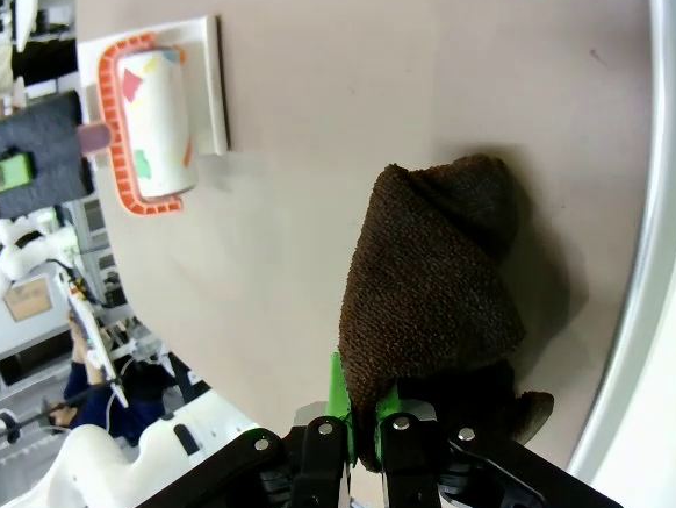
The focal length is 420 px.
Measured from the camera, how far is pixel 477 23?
0.155 metres

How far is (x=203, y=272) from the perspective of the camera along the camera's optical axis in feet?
1.387

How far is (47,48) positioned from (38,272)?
4.874 ft

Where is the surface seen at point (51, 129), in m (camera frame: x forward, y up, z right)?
(0.258, 0.093, -0.216)

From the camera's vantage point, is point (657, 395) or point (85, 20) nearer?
point (657, 395)

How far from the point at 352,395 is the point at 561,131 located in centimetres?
12.6

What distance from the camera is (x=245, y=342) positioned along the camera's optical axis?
40.9 cm

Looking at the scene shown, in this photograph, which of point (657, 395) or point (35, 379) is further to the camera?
point (35, 379)

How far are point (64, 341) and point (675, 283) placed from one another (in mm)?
5830

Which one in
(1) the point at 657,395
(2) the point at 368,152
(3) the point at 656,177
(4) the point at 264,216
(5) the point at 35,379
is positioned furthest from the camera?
(5) the point at 35,379

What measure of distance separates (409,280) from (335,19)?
6.25 inches

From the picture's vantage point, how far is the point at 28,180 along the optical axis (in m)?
0.260

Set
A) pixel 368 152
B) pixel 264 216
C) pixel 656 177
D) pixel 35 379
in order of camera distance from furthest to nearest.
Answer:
pixel 35 379 → pixel 264 216 → pixel 368 152 → pixel 656 177

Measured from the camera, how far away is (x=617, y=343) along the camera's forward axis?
0.129m

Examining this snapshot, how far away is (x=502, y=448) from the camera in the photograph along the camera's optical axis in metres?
0.084

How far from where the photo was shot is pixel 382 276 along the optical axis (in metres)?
0.128

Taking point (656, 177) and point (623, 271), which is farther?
point (623, 271)

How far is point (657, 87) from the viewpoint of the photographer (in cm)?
9.4

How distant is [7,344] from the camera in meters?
3.906

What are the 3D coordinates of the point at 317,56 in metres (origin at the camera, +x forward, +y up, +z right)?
(0.222, 0.112, -0.012)

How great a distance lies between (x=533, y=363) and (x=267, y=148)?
0.213 metres

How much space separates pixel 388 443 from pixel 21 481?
461.4 cm

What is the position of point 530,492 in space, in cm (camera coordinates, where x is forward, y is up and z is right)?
(7.0, -4.9, 3.9)
